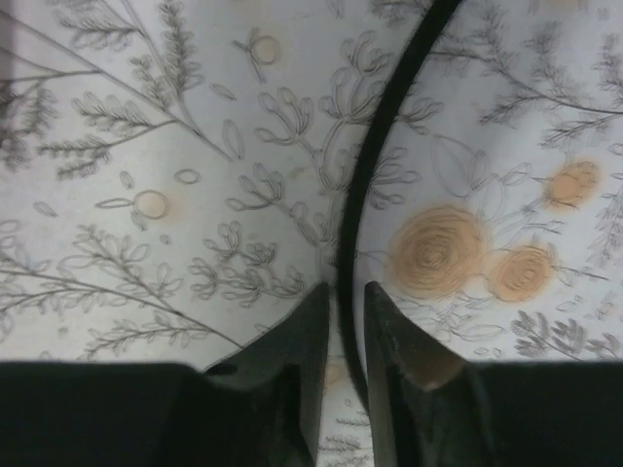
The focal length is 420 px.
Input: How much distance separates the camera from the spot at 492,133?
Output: 13.3 cm
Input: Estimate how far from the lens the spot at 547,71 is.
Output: 12.6 cm
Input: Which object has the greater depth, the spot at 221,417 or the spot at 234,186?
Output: the spot at 234,186
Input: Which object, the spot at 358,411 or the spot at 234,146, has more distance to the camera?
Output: the spot at 358,411
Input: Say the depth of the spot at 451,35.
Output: 11.8 cm
